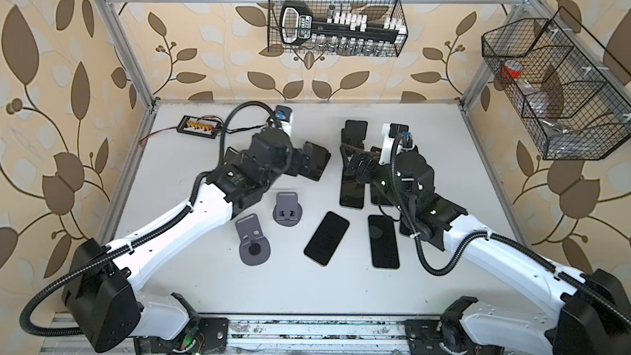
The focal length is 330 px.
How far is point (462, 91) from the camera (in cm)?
123.6
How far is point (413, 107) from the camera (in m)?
1.221
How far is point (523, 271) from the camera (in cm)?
46.8
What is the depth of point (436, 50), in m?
1.096
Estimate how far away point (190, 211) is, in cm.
49.6
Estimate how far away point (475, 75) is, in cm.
116.9
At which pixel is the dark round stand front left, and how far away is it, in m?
(254, 248), 0.877 m
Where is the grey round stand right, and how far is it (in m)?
(287, 212), 0.900 m
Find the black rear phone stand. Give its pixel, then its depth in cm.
(353, 134), 104.3 cm
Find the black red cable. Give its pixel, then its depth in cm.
(171, 128), 114.4 cm
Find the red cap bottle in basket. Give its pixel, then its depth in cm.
(514, 69), 89.6 cm
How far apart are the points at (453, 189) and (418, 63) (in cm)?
43.3
